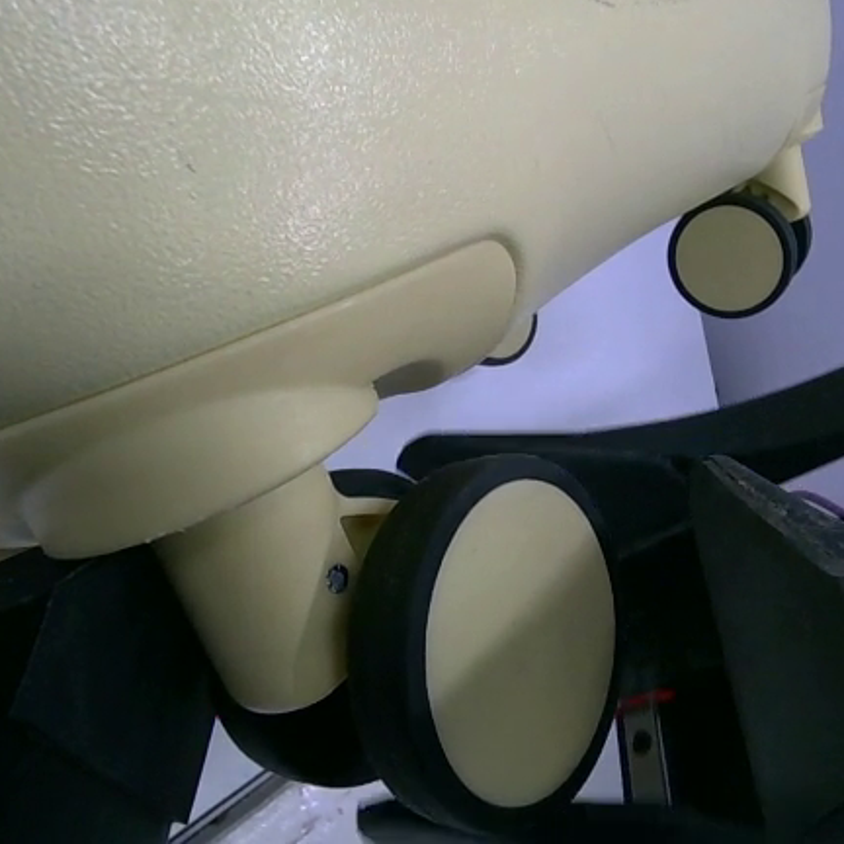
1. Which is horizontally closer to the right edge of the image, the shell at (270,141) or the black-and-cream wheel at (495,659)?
the black-and-cream wheel
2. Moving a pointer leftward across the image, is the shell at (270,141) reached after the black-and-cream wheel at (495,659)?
yes
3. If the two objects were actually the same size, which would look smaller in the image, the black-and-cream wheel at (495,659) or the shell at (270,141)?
the black-and-cream wheel
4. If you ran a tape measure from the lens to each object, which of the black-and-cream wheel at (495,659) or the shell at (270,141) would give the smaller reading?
the shell
